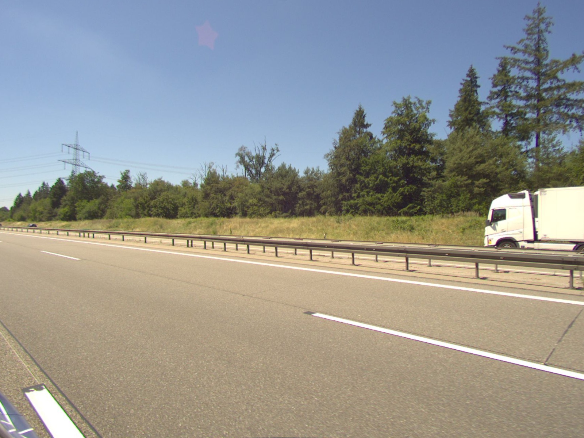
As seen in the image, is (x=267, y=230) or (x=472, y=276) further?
(x=267, y=230)

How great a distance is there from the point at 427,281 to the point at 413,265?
3766 millimetres

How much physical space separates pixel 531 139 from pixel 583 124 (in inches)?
235

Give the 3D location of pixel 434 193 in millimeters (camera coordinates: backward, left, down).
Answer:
(-50795, -19799, -3481)

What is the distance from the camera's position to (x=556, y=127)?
4832cm

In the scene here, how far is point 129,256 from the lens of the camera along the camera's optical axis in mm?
16046

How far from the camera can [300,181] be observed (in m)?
75.2

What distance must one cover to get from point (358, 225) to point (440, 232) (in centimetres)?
937

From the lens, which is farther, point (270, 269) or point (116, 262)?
point (116, 262)

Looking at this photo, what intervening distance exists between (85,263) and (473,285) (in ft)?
41.6

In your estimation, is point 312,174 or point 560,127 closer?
point 560,127

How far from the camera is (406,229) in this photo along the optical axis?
118 feet

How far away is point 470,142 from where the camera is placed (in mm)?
49859

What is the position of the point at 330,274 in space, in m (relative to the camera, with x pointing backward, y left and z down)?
(-10.23, -1.08, 1.52)

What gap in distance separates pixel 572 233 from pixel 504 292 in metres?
16.7

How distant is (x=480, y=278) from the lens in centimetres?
953

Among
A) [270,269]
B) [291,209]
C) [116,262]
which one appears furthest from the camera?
[291,209]

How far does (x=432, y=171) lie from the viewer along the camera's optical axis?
51.2 m

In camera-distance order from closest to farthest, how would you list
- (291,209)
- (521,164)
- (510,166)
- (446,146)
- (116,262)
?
(116,262) → (521,164) → (510,166) → (446,146) → (291,209)

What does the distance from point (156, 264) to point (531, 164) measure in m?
49.7

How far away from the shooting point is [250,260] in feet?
47.0

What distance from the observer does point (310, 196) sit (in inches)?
2901

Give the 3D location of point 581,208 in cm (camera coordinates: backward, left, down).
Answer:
(-1972, -1547, -55)
